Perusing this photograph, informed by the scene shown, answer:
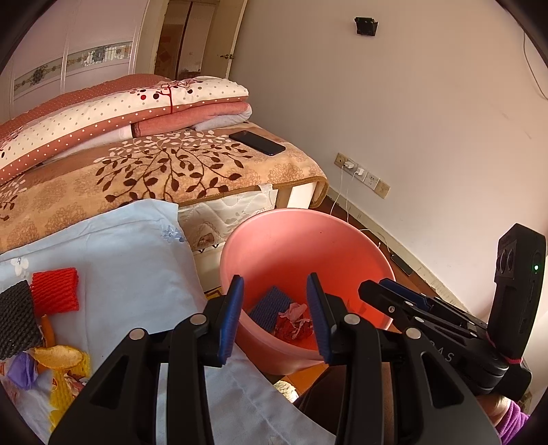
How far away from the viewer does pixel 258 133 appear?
2.025 ft

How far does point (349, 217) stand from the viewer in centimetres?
131.7

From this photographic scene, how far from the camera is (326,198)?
4.732 feet

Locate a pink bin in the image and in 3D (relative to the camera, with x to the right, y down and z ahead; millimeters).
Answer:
(301, 246), at (46, 36, 353)

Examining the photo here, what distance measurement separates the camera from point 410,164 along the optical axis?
0.963 metres

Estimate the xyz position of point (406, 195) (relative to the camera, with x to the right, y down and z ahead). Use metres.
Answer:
(0.754, -0.174, 1.036)

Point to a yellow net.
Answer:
(65, 386)

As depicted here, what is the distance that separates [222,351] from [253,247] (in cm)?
24.4

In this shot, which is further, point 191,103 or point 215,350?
point 191,103

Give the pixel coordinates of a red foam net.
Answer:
(55, 291)

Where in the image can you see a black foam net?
(15, 318)

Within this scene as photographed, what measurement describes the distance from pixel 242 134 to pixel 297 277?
418 mm

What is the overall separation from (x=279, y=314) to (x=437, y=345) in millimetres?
335

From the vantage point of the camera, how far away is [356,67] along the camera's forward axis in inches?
38.67

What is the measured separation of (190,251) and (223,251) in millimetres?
88

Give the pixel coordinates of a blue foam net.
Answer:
[269, 304]

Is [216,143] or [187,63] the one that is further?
[187,63]

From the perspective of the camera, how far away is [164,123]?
47.3cm

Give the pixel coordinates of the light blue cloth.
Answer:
[136,259]

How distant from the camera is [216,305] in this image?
89mm

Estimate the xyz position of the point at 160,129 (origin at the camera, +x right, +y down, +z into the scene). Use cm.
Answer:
(-31.6, -26.6, 47.7)

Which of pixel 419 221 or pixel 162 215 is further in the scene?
pixel 419 221

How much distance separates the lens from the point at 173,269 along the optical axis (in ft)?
0.741
